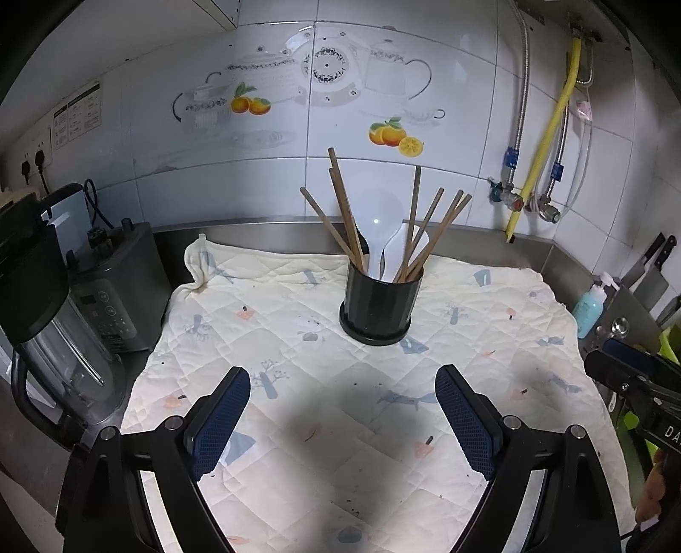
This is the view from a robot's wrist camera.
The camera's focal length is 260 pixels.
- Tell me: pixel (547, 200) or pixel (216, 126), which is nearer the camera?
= pixel (216, 126)
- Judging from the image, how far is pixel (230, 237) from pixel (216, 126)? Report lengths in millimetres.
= 200
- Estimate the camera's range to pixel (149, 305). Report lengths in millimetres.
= 322
